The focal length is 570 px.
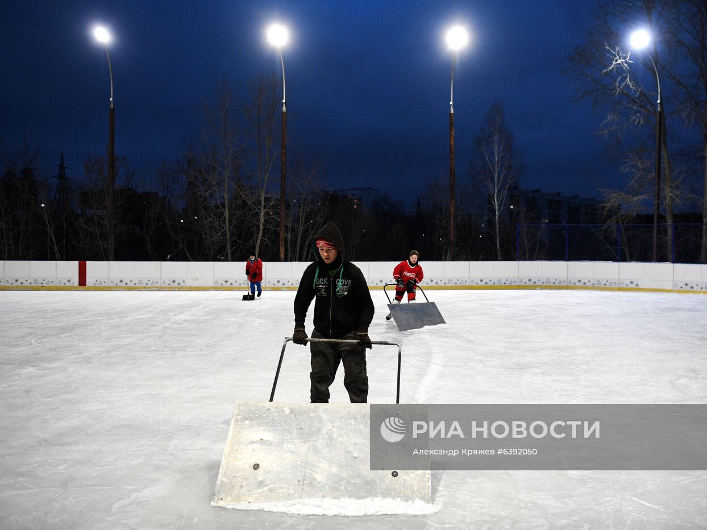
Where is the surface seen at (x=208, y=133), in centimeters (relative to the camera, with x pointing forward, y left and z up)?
(3256, 816, 742)

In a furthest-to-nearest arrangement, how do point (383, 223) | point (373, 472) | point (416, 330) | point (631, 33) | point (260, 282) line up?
point (383, 223), point (631, 33), point (260, 282), point (416, 330), point (373, 472)

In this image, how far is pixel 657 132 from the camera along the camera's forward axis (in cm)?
2347

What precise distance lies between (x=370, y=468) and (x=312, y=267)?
1.73 metres

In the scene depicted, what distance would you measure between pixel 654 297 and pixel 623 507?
16521mm

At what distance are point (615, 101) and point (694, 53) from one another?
3588 mm

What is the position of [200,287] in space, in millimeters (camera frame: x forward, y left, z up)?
(20572, 5434, -787)

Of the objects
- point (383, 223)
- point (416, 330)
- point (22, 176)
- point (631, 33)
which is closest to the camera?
point (416, 330)

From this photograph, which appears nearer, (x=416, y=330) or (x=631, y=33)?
(x=416, y=330)

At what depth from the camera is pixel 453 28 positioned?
20452mm

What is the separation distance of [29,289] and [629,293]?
68.3ft

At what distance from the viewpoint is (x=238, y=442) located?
363 centimetres

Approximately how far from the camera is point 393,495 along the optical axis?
351 cm

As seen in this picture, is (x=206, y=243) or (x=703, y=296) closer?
(x=703, y=296)

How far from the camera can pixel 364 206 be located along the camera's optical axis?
202 feet

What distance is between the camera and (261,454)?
3.61 meters

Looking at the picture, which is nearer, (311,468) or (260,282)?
(311,468)

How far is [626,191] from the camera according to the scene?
26.4 metres

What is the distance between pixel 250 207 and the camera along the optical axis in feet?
134

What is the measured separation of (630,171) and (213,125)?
21701mm

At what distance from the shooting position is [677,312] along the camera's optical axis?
557 inches

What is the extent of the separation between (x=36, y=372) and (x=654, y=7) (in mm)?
27363

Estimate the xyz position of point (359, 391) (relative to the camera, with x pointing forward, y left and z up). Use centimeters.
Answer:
(456, -5, -101)
